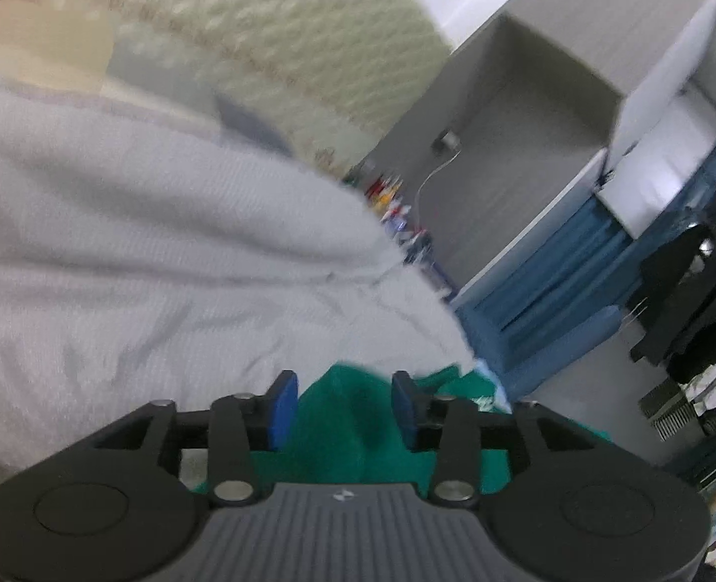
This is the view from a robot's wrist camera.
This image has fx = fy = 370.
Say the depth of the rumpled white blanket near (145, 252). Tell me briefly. 311 millimetres.
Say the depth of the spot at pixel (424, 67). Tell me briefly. 927 millimetres.
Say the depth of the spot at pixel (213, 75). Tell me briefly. 603 millimetres.
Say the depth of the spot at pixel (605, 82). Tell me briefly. 794 millimetres.
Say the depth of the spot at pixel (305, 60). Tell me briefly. 699 millimetres.
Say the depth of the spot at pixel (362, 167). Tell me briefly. 1205 millimetres.
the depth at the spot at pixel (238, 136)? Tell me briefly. Around 492 millimetres.
